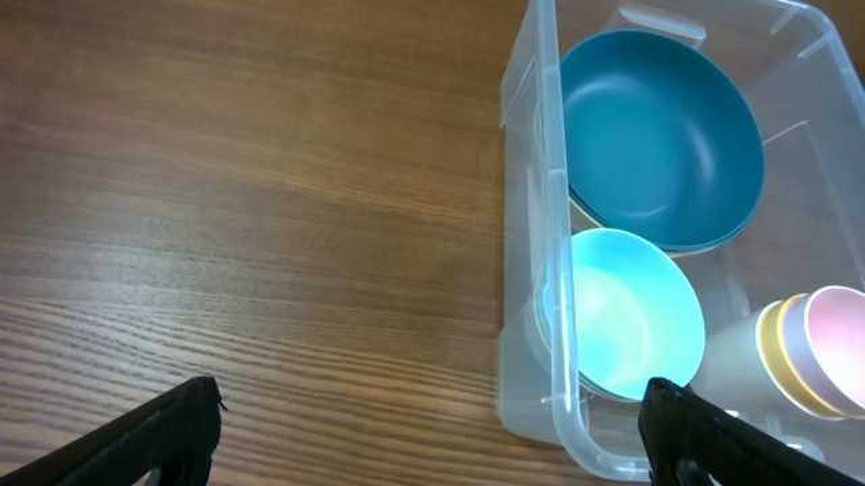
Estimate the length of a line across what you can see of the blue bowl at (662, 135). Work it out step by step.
Real span ≈ 19.3 cm
Opposite edges: (657, 35), (671, 250)
Span in the image = sqrt((671 - 657)^2 + (250 - 35)^2) = 215 px
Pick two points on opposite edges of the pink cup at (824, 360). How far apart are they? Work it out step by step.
Real span ≈ 6.6 cm
Opposite edges: (824, 288), (824, 400)
Span in the image = 400 - 288 = 112 px
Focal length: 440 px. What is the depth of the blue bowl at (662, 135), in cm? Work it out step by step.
Distance = focal length * real span / span in the image = 440 * 19.3 / 215 = 39.5 cm
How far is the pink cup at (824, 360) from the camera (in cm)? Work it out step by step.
Distance = focal length * real span / span in the image = 440 * 6.6 / 112 = 25.9 cm
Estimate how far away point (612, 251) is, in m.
0.332
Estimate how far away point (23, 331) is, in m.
0.280
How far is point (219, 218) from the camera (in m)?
0.336
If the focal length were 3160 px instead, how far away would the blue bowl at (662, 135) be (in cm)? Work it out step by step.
Distance = focal length * real span / span in the image = 3160 * 19.3 / 215 = 283.7 cm
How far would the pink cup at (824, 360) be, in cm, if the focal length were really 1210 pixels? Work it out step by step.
Distance = focal length * real span / span in the image = 1210 * 6.6 / 112 = 71.3 cm
